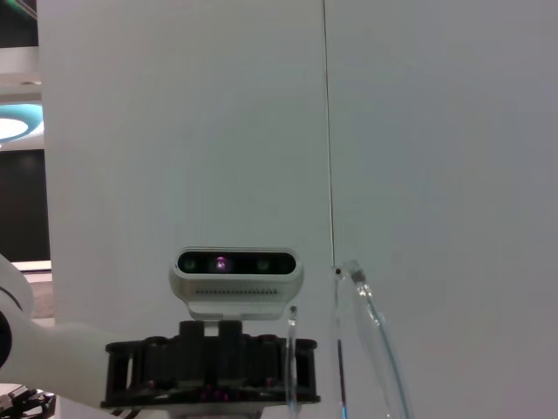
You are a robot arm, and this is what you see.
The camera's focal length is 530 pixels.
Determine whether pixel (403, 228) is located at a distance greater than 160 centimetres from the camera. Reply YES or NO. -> NO
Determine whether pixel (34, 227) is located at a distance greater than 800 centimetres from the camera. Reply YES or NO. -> NO
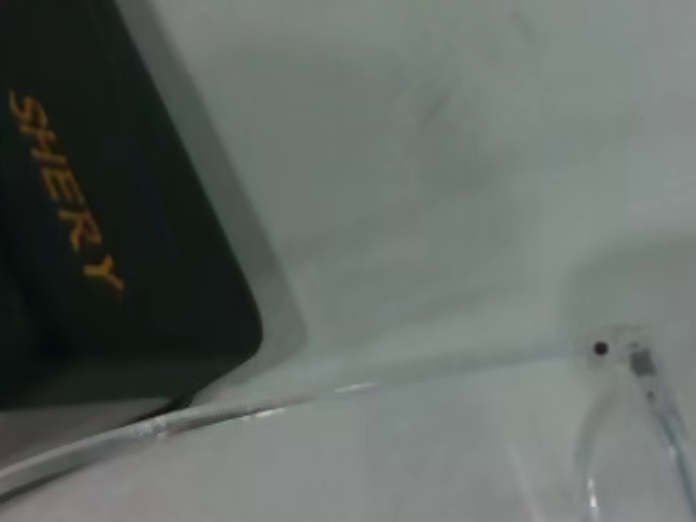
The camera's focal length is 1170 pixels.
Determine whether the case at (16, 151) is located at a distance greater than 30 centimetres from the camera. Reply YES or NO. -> NO
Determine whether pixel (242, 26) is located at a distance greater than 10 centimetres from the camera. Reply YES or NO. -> YES
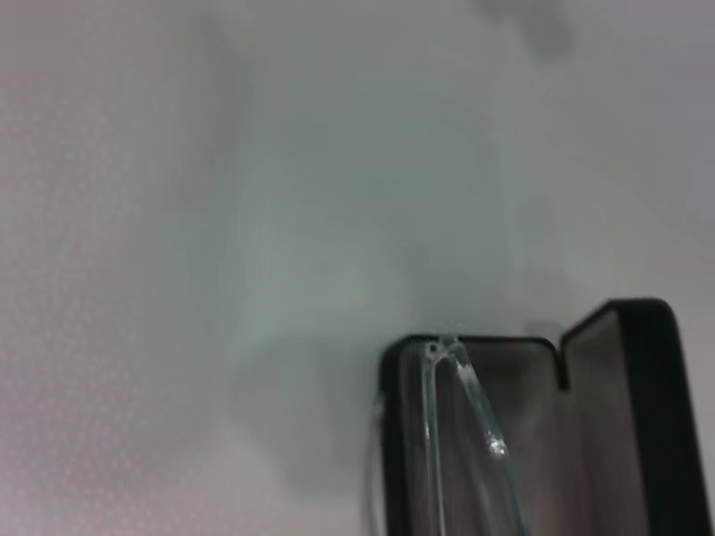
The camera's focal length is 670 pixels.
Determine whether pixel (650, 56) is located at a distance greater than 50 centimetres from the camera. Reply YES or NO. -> NO
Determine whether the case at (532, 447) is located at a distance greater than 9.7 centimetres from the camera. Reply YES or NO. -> YES
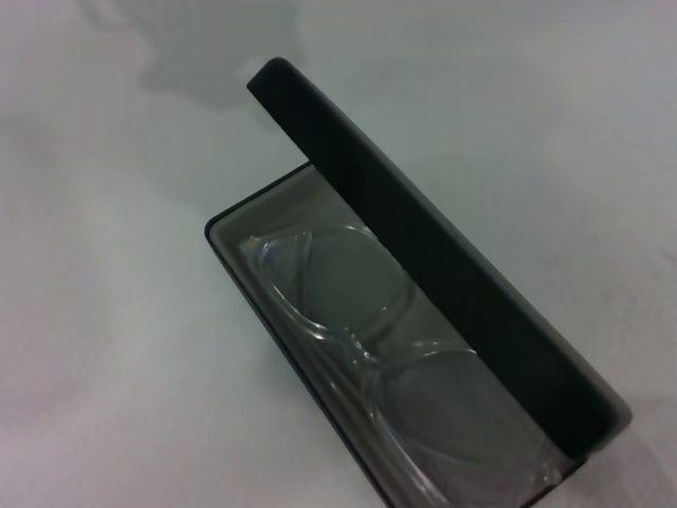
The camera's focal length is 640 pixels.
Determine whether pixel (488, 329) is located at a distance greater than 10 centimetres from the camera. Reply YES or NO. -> YES
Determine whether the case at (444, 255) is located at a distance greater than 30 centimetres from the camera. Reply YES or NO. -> NO
